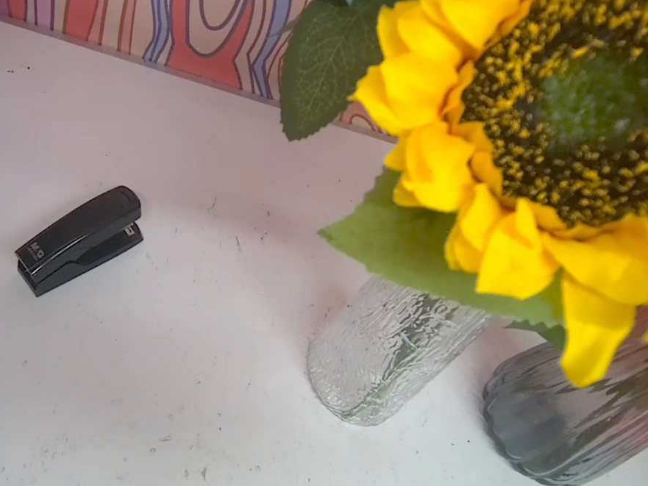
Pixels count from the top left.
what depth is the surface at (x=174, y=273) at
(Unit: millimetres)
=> The depth is 412 mm.
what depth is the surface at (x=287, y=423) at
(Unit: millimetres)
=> The depth is 374 mm.
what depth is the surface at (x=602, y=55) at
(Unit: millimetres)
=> The depth is 110 mm.
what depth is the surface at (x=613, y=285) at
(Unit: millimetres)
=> The depth is 99 mm.
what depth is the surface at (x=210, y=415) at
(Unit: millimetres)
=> The depth is 354 mm.
